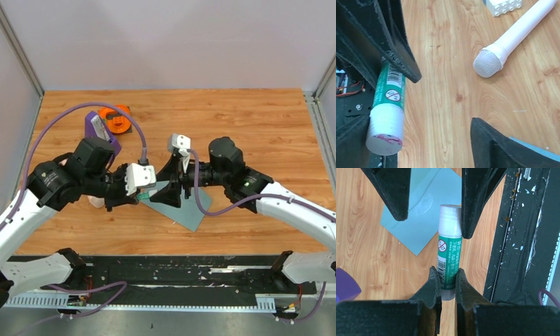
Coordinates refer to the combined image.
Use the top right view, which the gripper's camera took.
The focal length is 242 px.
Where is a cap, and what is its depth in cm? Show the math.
Location: (386, 127)
Edges: (383, 155), (386, 103)
Size in the image = sqrt((386 - 383)**2 + (155 - 103)**2) = 52 px
Real size ~ 2.9 cm
Depth = focal length * real size / size in the image = 242 * 2.9 / 52 = 13.5 cm
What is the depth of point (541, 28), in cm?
47.3
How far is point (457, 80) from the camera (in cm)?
45.5
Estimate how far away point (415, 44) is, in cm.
52.3
